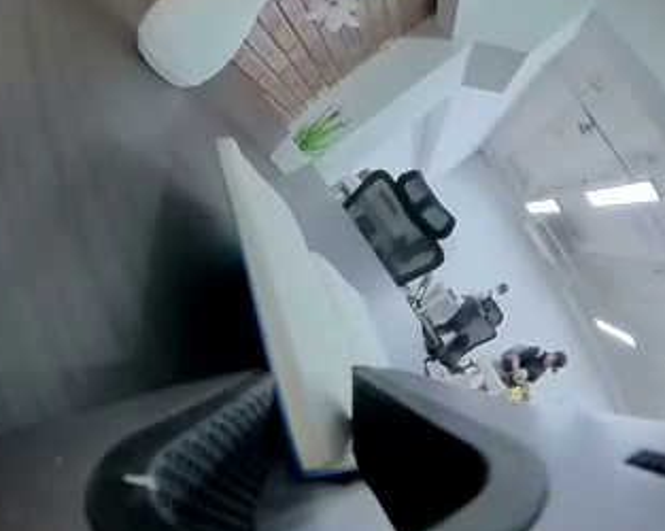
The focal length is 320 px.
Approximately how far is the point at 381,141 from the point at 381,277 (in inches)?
36.84

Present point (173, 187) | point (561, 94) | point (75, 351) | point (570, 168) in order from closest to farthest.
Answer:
1. point (75, 351)
2. point (173, 187)
3. point (561, 94)
4. point (570, 168)

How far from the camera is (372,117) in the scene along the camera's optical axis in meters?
1.112

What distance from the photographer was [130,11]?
0.286 metres

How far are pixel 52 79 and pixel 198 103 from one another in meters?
0.216

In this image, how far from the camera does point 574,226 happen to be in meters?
4.419

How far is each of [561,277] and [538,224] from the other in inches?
36.23

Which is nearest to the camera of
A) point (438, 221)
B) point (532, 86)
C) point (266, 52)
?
point (266, 52)

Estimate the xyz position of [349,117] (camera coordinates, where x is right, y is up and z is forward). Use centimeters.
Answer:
(6.9, 55.5, 112.4)

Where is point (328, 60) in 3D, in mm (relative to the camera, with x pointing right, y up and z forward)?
(-7, 684, 937)

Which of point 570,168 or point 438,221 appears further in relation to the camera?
point 570,168

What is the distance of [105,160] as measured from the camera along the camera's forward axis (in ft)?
0.502

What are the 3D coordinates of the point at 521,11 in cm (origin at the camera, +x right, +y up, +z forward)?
(74.6, 93.3, 89.8)

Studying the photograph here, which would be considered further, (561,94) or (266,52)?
(561,94)

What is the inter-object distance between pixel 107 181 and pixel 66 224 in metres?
0.045

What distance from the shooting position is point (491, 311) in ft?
10.295

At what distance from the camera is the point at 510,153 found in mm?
4516

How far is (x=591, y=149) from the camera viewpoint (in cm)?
294.8

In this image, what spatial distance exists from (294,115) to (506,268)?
4.561 m

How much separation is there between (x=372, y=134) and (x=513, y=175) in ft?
14.122

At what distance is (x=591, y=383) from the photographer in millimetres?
4544

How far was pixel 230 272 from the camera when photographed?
214 mm
